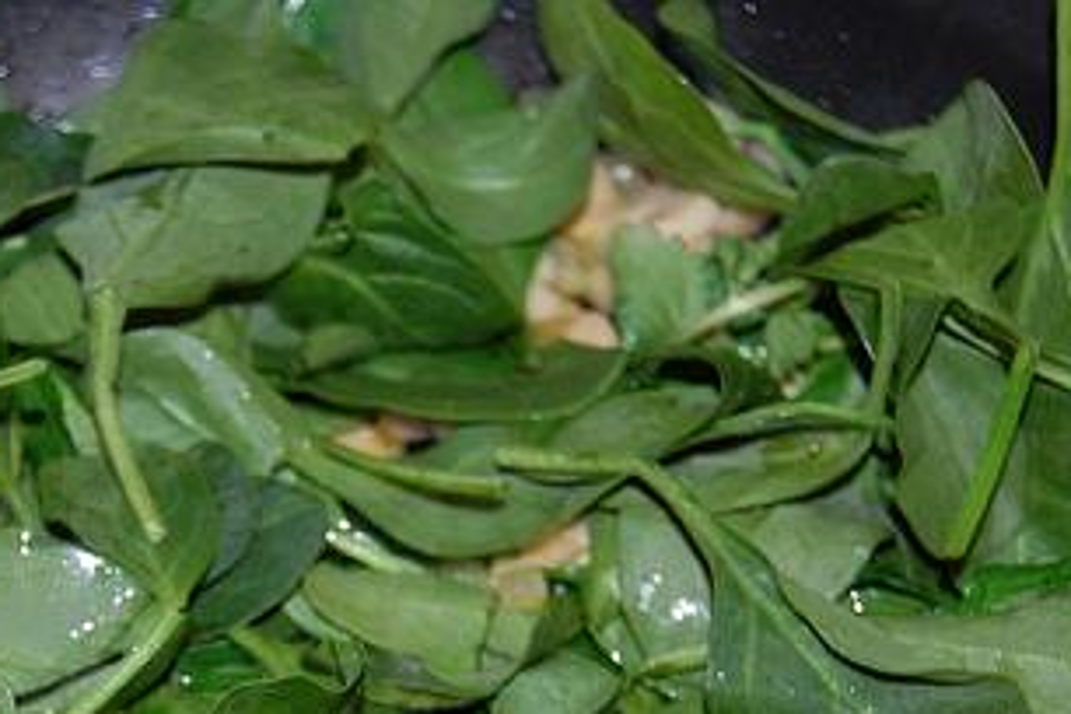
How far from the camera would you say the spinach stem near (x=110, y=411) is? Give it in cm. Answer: The spinach stem near (x=110, y=411) sits about 59.8 centimeters away.
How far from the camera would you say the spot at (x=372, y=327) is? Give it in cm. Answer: The spot at (x=372, y=327) sits about 64.8 centimeters away.
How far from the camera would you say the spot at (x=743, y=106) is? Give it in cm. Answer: The spot at (x=743, y=106) sits about 67.2 centimeters away.
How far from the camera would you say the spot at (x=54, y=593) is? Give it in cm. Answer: The spot at (x=54, y=593) sits about 58.8 centimeters away.
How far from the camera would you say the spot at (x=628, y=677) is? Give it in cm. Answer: The spot at (x=628, y=677) sits about 60.3 centimeters away.
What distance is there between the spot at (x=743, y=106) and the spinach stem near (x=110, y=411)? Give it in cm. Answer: It comes to 13.7 centimeters.
